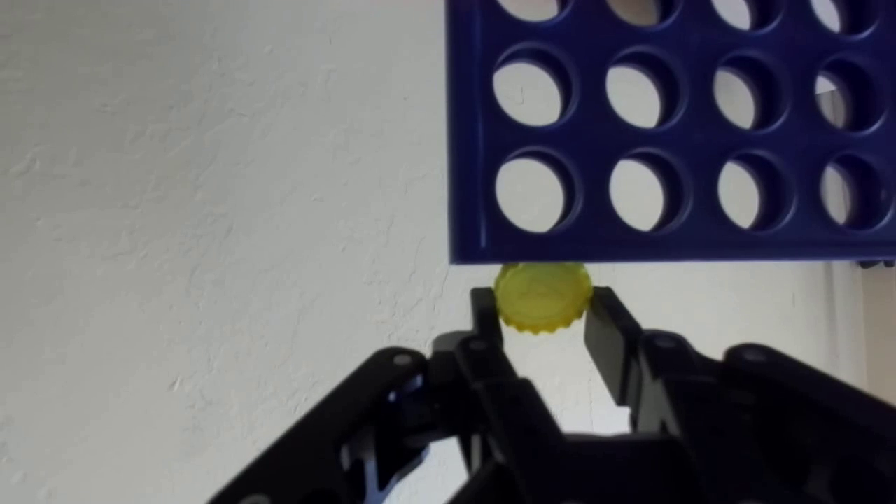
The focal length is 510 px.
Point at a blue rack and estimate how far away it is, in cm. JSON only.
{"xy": [579, 43], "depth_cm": 15.3}
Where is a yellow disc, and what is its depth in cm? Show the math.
Location: (542, 289)
Edges: (496, 298), (590, 297)
Apparent size = sqrt((590 - 496)^2 + (298 - 297)^2) = 94 px
Actual size: about 3.0 cm
Depth = focal length * actual size / apparent size = 510 * 3.0 / 94 = 16.3 cm
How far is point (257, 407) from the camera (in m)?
0.25
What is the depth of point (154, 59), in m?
0.23
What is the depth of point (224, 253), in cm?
24.5
